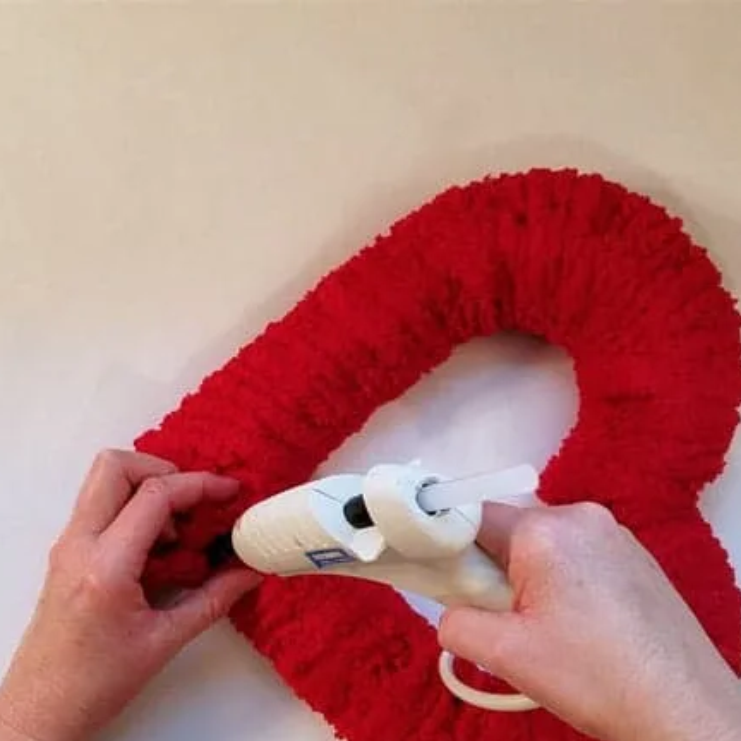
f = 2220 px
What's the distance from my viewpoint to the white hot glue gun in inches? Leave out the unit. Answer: 40.7
